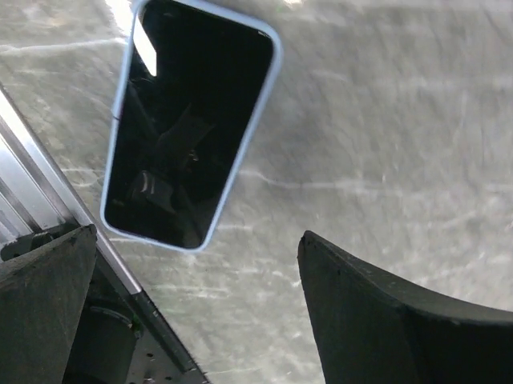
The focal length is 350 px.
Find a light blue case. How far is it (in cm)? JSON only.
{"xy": [264, 26], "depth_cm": 16.5}
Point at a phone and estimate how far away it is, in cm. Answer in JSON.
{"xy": [203, 55], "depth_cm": 17.4}
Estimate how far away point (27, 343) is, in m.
0.093
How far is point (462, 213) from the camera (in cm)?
22.5
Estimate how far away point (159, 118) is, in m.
0.194
